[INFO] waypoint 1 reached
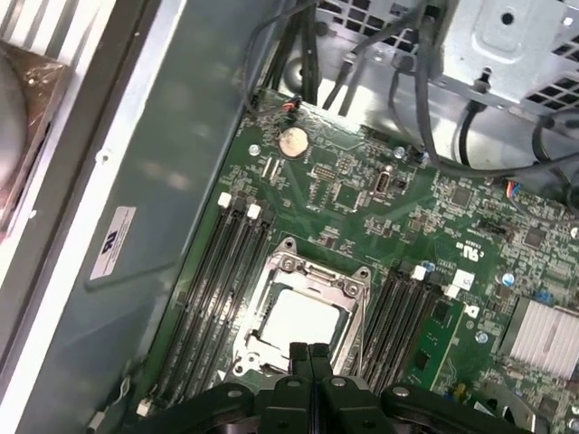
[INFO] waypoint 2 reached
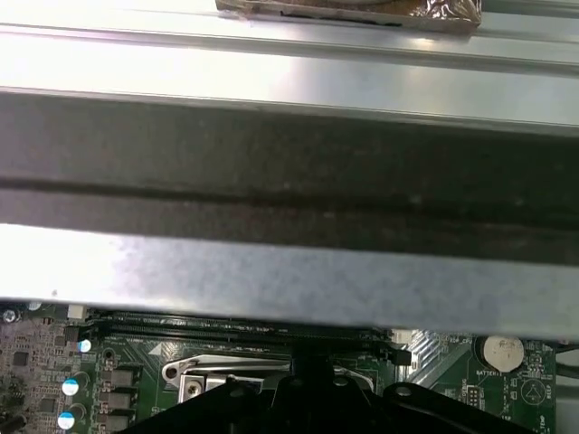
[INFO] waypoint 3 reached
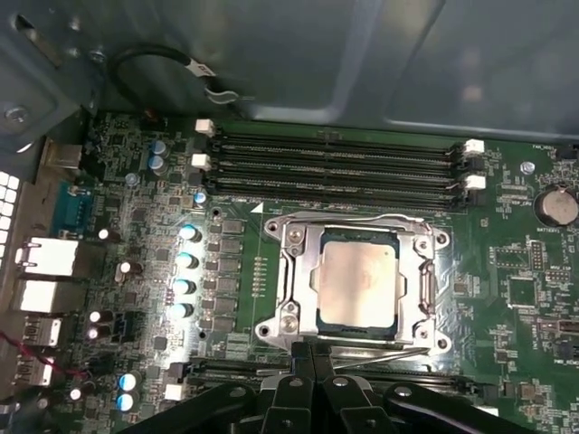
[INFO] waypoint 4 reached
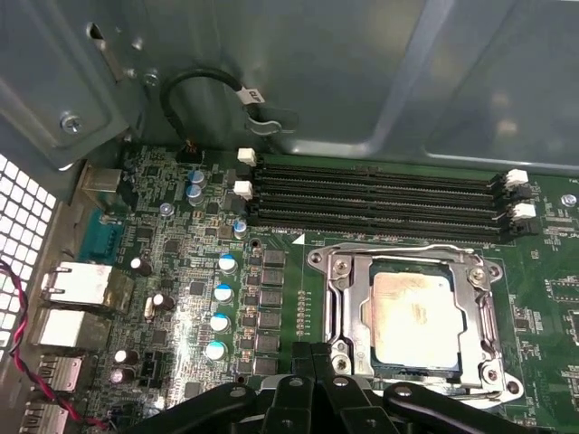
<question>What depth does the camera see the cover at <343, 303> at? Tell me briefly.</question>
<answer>17.3 centimeters, roughly.</answer>
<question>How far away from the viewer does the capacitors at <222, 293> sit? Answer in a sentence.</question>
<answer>It's about 17.0 centimeters away.</answer>
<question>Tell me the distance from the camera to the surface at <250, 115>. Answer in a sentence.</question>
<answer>The camera is 18.5 centimeters from the surface at <250, 115>.</answer>
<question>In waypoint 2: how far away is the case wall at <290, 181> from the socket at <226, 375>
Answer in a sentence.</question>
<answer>They're about 16.2 centimeters apart.</answer>
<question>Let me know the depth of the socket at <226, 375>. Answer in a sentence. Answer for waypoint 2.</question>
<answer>It's 17.2 centimeters away.</answer>
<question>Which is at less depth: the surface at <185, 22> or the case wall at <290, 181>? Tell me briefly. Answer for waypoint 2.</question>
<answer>The case wall at <290, 181>.</answer>
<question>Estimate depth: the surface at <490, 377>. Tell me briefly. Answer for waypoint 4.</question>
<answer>16.2 centimeters, roughly.</answer>
